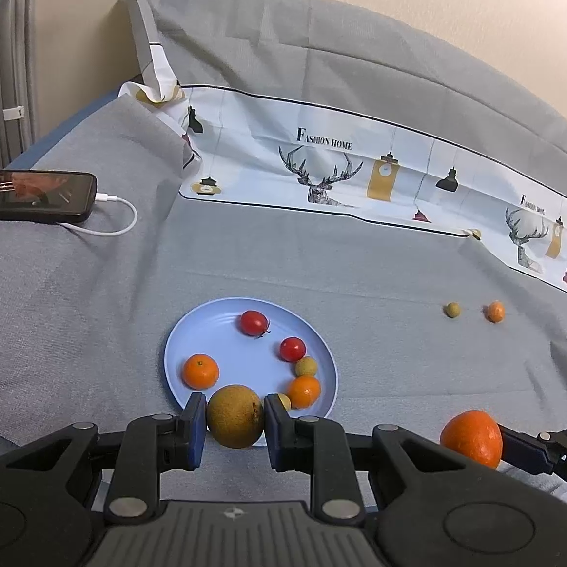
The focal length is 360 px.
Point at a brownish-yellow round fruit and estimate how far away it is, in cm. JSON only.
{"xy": [235, 414], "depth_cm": 12.9}
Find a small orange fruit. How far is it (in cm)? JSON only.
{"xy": [305, 389], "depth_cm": 38.8}
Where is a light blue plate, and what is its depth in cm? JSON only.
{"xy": [248, 361], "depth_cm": 43.1}
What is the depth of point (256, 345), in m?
0.447
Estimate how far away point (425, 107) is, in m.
0.623
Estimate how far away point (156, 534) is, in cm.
5.3
